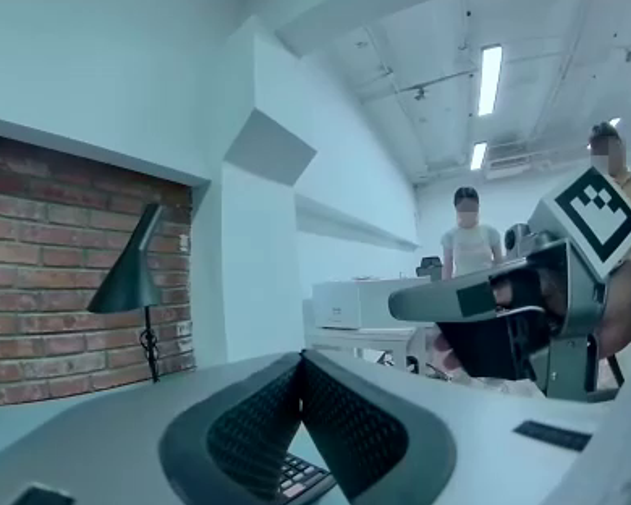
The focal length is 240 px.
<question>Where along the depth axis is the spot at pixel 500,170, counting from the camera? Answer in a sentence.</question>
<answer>The spot at pixel 500,170 appears at a camera distance of 4.220 m.</answer>
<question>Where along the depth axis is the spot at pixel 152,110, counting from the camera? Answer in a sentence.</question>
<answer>The spot at pixel 152,110 appears at a camera distance of 0.564 m.</answer>
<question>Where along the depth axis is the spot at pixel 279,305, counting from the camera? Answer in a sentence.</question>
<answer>The spot at pixel 279,305 appears at a camera distance of 0.919 m.</answer>
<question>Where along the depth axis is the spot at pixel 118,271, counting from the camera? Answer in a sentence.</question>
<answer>The spot at pixel 118,271 appears at a camera distance of 0.392 m.</answer>
